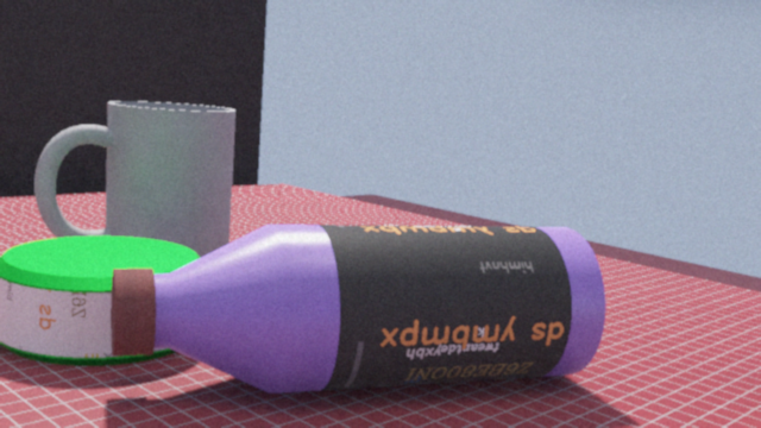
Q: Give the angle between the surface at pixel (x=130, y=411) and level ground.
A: about 0 degrees
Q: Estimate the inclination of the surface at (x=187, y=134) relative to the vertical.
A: about 0 degrees
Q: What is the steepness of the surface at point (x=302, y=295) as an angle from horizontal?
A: about 67 degrees
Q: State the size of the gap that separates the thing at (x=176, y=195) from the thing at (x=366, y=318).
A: about 11.0 centimetres
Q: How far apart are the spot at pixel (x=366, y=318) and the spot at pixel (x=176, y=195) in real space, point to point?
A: about 17.6 centimetres
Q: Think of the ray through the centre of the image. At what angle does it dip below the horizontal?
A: about 9 degrees
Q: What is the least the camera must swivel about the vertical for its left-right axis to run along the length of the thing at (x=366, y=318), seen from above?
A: about 20 degrees
